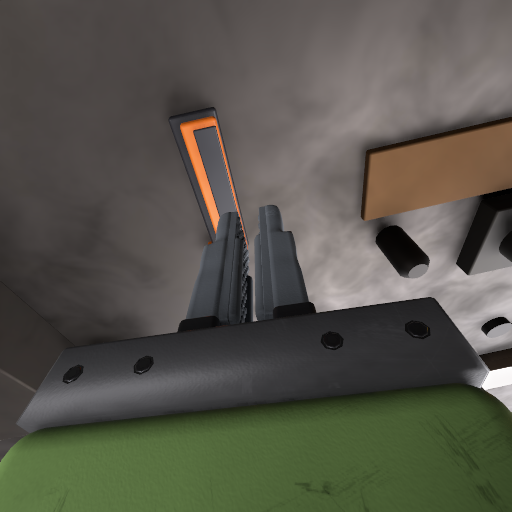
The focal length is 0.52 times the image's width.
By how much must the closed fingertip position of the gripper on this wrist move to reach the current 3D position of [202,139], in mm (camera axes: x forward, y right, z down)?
(15, -31, -57)

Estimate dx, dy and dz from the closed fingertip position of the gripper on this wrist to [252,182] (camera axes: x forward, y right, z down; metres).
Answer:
(0.055, -0.001, -0.041)

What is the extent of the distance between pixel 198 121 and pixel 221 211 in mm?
61

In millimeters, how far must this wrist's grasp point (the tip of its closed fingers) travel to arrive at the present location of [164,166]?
87

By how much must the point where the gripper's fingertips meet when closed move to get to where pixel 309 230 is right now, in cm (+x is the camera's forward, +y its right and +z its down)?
(9.1, 4.9, -0.9)

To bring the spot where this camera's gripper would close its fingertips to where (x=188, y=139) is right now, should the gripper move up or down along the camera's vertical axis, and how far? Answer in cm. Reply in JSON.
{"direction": "up", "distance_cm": 5.7}

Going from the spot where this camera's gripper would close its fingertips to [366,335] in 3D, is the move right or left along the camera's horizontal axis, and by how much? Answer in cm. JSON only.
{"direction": "right", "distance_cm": 2.5}

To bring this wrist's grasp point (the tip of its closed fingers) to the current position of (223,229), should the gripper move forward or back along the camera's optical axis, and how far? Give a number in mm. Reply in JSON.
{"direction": "back", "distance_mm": 23}

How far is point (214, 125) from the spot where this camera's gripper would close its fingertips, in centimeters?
6.9

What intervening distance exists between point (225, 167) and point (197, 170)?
0.061ft

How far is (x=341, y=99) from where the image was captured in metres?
0.18

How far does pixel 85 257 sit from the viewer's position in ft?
0.76

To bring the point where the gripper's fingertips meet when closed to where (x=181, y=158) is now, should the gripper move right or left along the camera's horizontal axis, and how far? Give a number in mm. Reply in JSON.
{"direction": "left", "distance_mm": 49}

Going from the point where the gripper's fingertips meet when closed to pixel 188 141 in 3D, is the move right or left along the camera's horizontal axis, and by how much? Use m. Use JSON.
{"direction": "left", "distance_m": 0.040}

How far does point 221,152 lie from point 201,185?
27mm

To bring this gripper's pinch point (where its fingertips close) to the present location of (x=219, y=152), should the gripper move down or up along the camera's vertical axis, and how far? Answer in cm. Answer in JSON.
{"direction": "up", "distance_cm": 5.1}

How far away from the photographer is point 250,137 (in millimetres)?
187

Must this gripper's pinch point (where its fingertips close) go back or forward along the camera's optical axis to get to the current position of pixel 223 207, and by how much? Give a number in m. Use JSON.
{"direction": "forward", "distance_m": 0.046}

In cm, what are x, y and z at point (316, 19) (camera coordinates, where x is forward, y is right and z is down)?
(15.1, 3.3, -12.9)

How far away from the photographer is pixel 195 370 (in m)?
0.06
